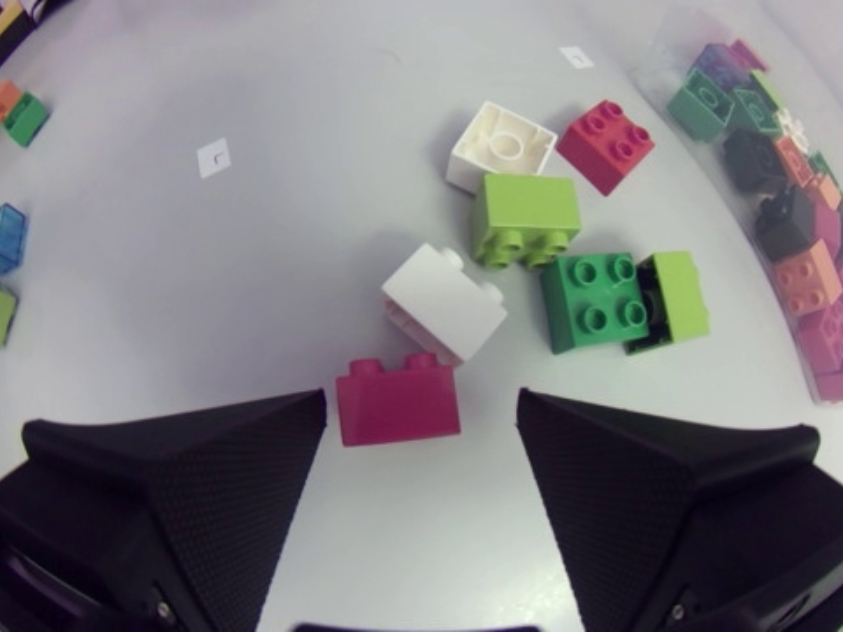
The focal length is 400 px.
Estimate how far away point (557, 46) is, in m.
0.19
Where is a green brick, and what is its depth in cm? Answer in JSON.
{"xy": [594, 301], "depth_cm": 12.7}
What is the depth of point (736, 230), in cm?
16.3
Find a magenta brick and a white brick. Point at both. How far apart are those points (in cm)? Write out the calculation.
Magenta brick: at (399, 402), depth ≈ 10.2 cm
White brick: at (443, 302), depth ≈ 11.1 cm
Gap in the image plane ≈ 2.9 cm
Depth gap = 11.1 - 10.2 = 0.9 cm
Total distance = √(gap in the image plane² + depth gap²) = √(2.9² + 0.9²) = 3.0 cm
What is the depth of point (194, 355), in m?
0.13
